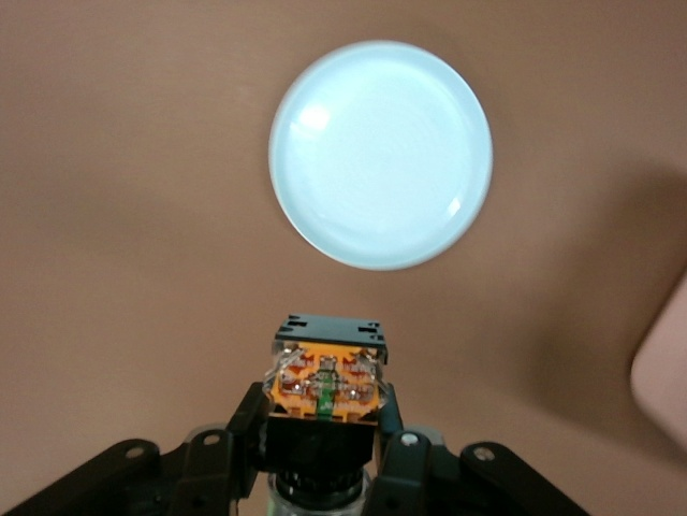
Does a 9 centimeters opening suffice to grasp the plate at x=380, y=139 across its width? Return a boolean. false
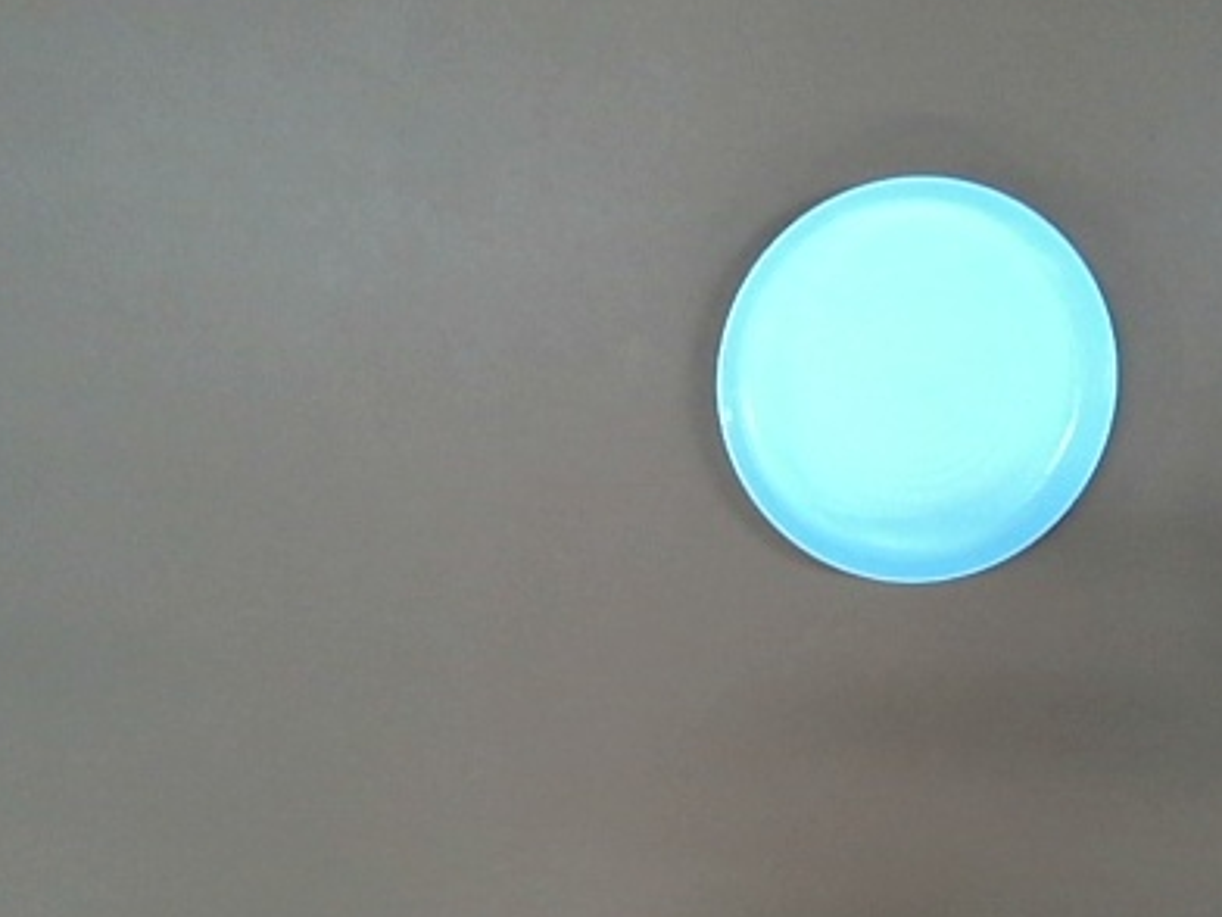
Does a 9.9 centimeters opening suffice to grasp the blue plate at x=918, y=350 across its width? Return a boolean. false
